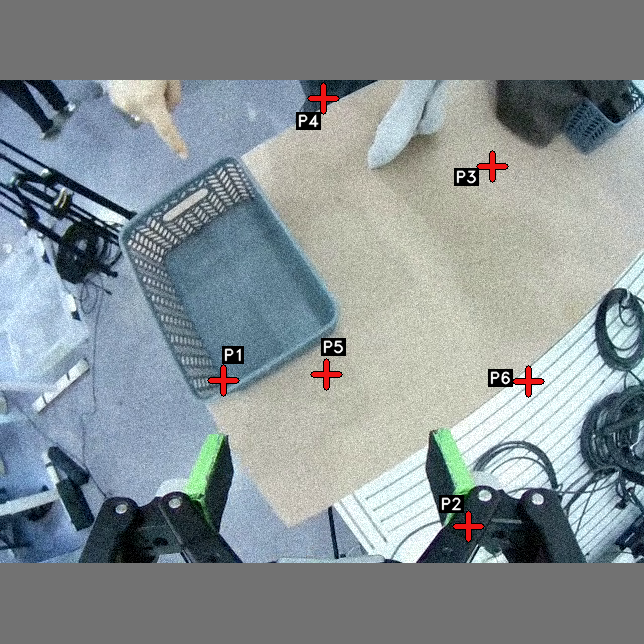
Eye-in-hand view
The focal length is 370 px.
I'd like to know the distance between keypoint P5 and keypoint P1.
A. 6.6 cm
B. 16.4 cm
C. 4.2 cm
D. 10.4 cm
B. 16.4 cm
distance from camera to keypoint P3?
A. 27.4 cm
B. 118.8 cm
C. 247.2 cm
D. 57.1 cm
D. 57.1 cm
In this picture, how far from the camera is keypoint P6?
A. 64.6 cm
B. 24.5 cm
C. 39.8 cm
A. 64.6 cm
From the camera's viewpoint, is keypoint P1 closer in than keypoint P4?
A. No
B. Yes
B. Yes
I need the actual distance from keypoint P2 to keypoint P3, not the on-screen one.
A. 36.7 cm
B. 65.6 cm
B. 65.6 cm
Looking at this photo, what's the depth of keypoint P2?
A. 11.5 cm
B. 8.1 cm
B. 8.1 cm
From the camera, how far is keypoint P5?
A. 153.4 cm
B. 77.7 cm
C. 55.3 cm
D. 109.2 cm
C. 55.3 cm
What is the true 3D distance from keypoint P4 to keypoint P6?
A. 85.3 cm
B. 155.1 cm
A. 85.3 cm
